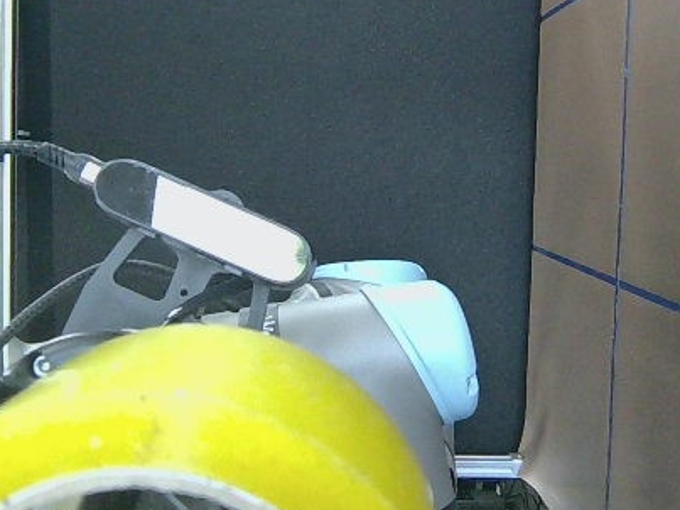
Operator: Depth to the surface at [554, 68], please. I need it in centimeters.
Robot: Around 124.1 centimeters.
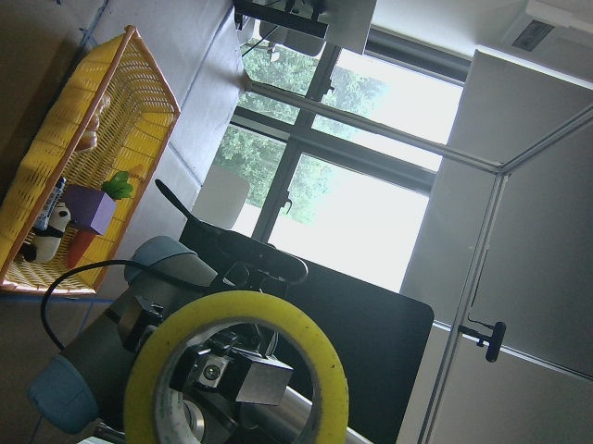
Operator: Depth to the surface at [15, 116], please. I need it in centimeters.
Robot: Around 54.3 centimeters.
